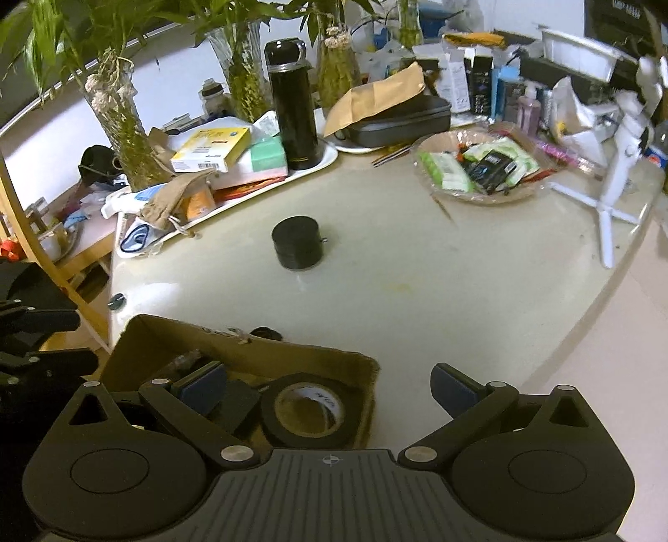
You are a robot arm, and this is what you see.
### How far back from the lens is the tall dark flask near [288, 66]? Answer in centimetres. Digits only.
38.7

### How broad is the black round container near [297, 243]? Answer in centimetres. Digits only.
5.4

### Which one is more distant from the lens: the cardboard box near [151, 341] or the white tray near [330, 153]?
white tray

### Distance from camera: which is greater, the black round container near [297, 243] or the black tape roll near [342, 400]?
black round container

